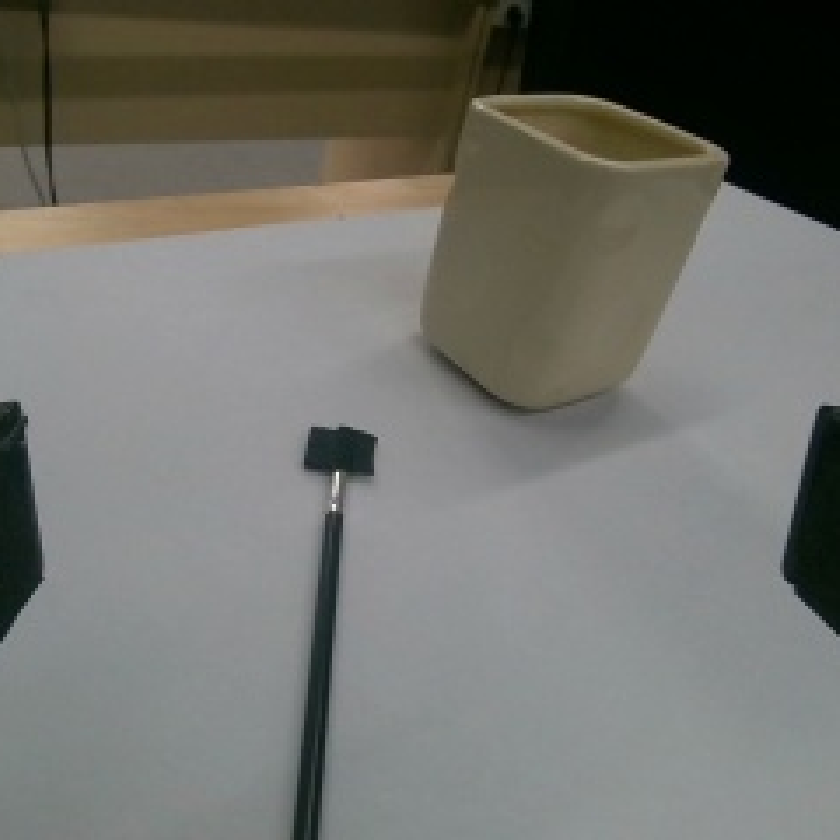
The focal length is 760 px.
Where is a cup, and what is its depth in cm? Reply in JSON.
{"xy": [586, 183], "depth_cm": 25.7}
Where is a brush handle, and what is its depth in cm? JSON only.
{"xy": [320, 677], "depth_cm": 20.1}
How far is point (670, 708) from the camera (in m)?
0.21
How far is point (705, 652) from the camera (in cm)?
23.0
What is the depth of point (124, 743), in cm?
18.3
